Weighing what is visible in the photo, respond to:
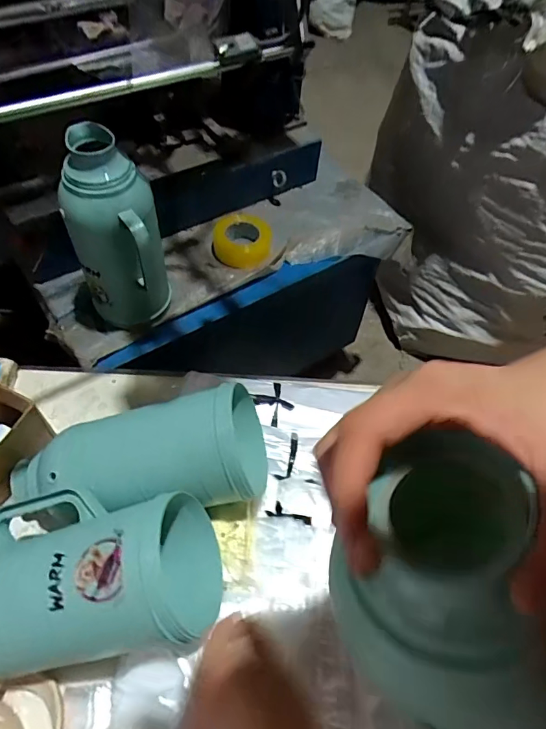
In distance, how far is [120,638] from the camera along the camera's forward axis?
477 millimetres

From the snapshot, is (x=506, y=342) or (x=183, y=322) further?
(x=506, y=342)

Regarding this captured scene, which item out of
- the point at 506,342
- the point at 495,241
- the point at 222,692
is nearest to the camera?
the point at 222,692

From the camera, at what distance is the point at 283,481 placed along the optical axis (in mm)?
717

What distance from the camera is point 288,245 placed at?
1.092 meters

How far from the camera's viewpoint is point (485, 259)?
131.5 cm

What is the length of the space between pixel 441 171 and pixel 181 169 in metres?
0.748

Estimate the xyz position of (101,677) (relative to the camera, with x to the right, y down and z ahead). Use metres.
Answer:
(-0.224, 0.408, 0.607)

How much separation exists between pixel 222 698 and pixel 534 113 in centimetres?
129.6

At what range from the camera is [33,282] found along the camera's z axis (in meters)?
1.036

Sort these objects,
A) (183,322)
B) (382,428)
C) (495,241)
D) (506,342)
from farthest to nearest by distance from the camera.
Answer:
(506,342)
(495,241)
(183,322)
(382,428)

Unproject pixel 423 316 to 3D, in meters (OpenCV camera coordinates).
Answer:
(0.516, -0.164, 1.610)

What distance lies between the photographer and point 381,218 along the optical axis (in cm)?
118.1

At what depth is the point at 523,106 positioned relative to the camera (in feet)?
3.527

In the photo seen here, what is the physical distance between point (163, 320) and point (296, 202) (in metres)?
0.525

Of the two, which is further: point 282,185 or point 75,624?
point 282,185

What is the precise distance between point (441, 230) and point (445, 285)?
0.178 meters

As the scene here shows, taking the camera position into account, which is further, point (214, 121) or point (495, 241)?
point (495, 241)

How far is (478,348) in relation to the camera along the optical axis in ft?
4.999

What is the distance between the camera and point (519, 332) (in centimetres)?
140.3

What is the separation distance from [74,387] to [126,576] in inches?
18.22

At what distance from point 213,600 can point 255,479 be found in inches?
6.19

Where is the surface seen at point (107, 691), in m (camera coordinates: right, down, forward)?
(-0.200, 0.393, 0.561)
